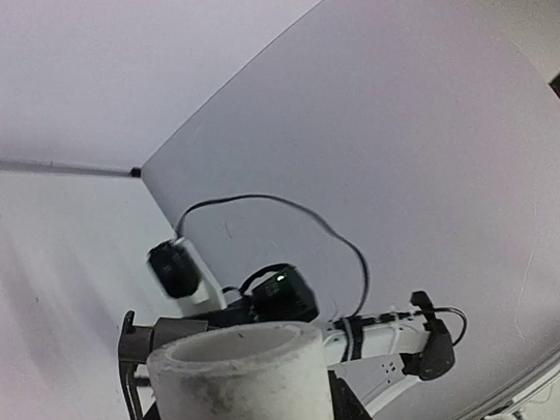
Query: Is the white fitting at (243, 395) in excess of 8.6 centimetres from the lens? Write 1 for yes and 0 for no.
Result: 0
Query: Need to know the nearer one: the point at (34, 175) or the point at (345, 199).
Result: the point at (34, 175)
Query: What is the distance between the white fitting at (243, 395) and the point at (481, 125), measured point to point?
Result: 82 centimetres
Query: Which lies at a shorter distance from the camera: the point at (64, 190) or the point at (245, 167)?
Result: the point at (64, 190)
Query: please estimate depth for the point at (384, 85)
Result: 76 centimetres
